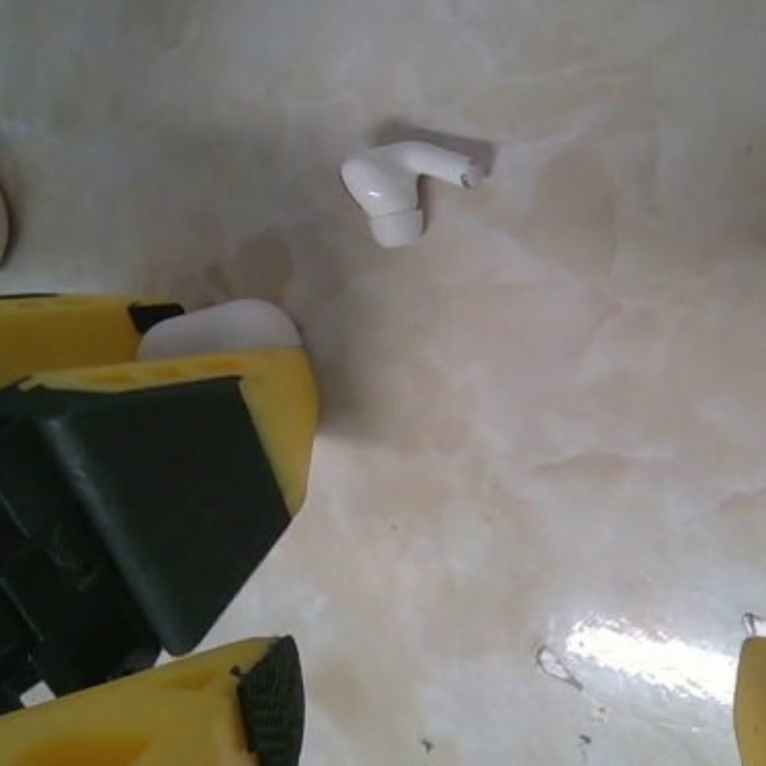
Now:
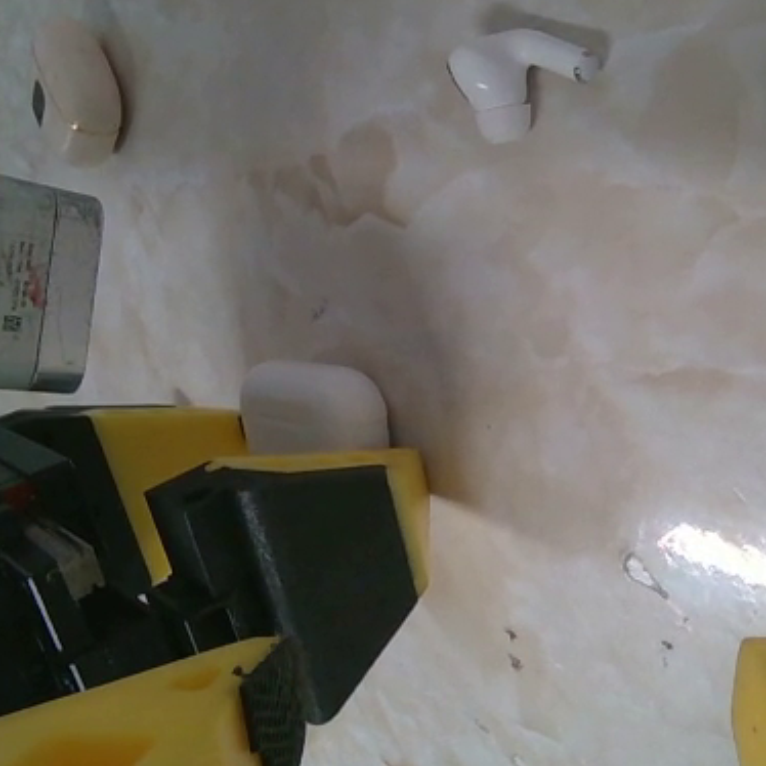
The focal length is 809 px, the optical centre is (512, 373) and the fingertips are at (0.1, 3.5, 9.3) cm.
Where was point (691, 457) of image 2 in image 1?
[594, 543]
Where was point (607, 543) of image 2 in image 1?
[518, 638]
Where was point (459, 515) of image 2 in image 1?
[368, 625]
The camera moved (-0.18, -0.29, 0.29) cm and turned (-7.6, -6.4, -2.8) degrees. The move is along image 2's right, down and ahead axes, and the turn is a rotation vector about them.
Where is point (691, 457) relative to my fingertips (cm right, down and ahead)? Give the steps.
Match in image 1: (594, 543)
Lens distortion: small
Corrected for the turn = (594, 543) rotated by (7.6, 6.4, 2.8) degrees = (678, 441)
Disparity in y = 441 - 457 = -16 px
Pixels from centre = 441 - 373 = 68 px
Depth = (focal length * move down - pixels from centre * move ahead) / disparity = (809 * (-0.29) - 68 * 0.29) / (-16) = (-234.61 - 19.72) / (-16) = -254.33 / (-16) = 15.9 cm
Right of the camera = (x - centre x) * depth / focal length = (691 - 512) * 15.9 / 809 = 3.5 cm
Down from the camera = (y - centre y) * depth / focal length = (457 - 373) * 15.9 / 809 = 1.7 cm
From the fingertips = (right, down, depth) - fingertips = (3.5, 1.7, 15.9) - (0.1, 3.5, 9.3) = (3.4, -1.8, 6.6) cm
Between the fingers? no
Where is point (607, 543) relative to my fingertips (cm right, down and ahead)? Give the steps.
Match in image 1: (518, 638)
Lens distortion: small
Corrected for the turn = (518, 638) rotated by (7.6, 6.4, 2.8) degrees = (597, 527)
Disparity in y = 527 - 543 = -16 px
Pixels from centre = 527 - 373 = 154 px
Depth = (focal length * move down - pixels from centre * move ahead) / disparity = (809 * (-0.29) - 154 * 0.29) / (-16) = (-234.61 - 44.66) / (-16) = -279.27 / (-16) = 17.5 cm
Right of the camera = (x - centre x) * depth / focal length = (607 - 512) * 17.5 / 809 = 2.1 cm
Down from the camera = (y - centre y) * depth / focal length = (543 - 373) * 17.5 / 809 = 3.7 cm
From the fingertips = (right, down, depth) - fingertips = (2.1, 3.7, 17.5) - (0.1, 3.5, 9.3) = (2.0, 0.2, 8.2) cm
Between the fingers? no
